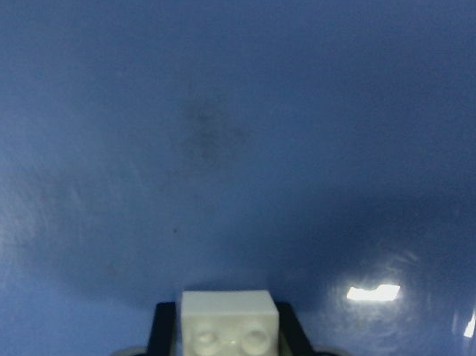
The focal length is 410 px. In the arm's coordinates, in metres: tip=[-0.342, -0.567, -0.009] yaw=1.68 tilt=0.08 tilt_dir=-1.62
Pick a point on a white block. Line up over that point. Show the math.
White block: at (229, 327)
Going straight down, the gripper lands at: (226, 323)
Offset right in the image: about 0.002 m
Offset up in the image: about 0.008 m
Image right, in the arm's axes = (cos(yaw), sin(yaw)) = (cos(1.68), sin(1.68)) = (-0.109, 0.994)
Image up, in the arm's axes = (-sin(yaw), cos(yaw)) = (-0.994, -0.109)
Move = offset right * image right + offset up * image up = 0.002 * (-0.109, 0.994) + 0.008 * (-0.994, -0.109) = (-0.008, 0.001) m
New position = tip + move = (-0.342, -0.567) + (-0.008, 0.001) = (-0.350, -0.566) m
Distance to move = sqrt((-0.008)^2 + 0.001^2) = 0.008 m
Lined up before moving (within 0.02 m)? 0.008 < 0.02, so yes
